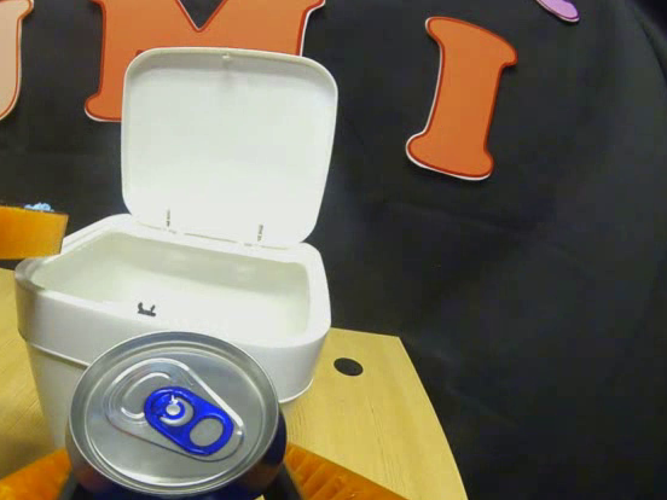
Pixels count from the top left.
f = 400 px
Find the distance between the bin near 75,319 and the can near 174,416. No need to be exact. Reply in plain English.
Looks like 128mm.
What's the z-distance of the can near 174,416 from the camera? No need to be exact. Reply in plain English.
Around 89mm.
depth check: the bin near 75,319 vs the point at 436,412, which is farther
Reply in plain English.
The point at 436,412 is further.
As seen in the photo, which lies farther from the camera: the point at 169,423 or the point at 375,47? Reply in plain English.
Farther: the point at 375,47
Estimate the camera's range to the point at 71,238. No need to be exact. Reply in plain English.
Somewhere near 254mm.
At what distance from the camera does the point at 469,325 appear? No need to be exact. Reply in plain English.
About 744mm from the camera.
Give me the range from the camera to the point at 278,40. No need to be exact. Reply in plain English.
It's 470mm away.
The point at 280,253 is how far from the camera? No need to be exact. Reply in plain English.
350mm.
